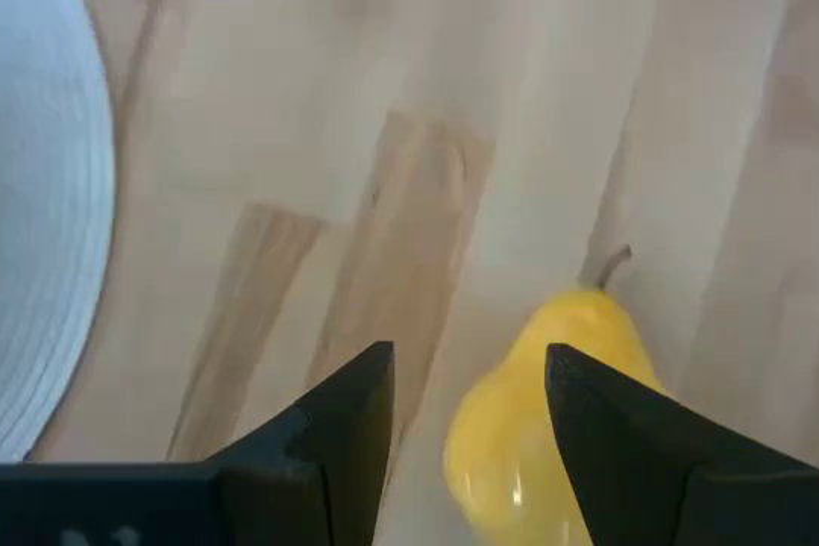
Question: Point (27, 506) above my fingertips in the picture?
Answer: no

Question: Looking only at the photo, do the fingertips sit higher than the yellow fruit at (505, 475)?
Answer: yes

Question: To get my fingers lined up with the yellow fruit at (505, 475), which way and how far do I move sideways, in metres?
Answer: right 0.016 metres

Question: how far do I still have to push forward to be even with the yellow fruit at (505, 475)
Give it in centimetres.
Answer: about 3.7 centimetres

